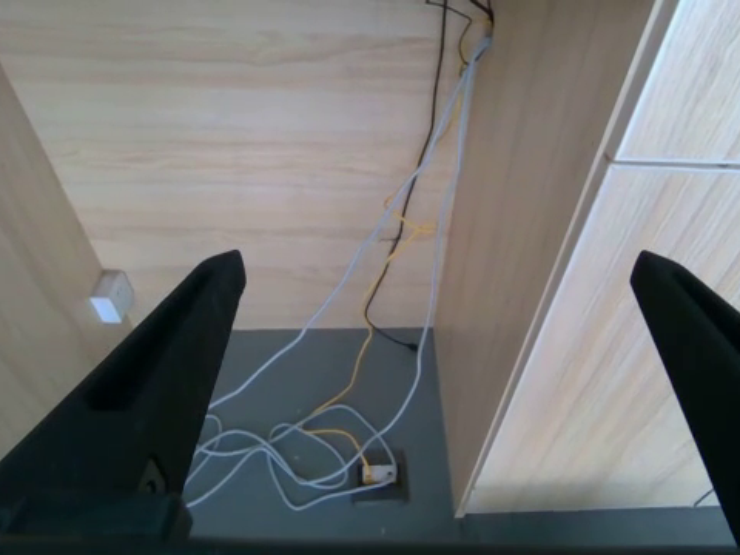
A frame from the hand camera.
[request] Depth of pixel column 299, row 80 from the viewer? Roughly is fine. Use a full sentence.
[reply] From where the picture was taken, pixel column 299, row 80 is about 87 centimeters away.
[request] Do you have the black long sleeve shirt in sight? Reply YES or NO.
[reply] NO.
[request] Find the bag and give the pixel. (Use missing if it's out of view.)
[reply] missing
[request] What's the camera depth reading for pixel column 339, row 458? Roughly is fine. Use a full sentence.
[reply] The range from the camera to pixel column 339, row 458 is 108 centimeters.
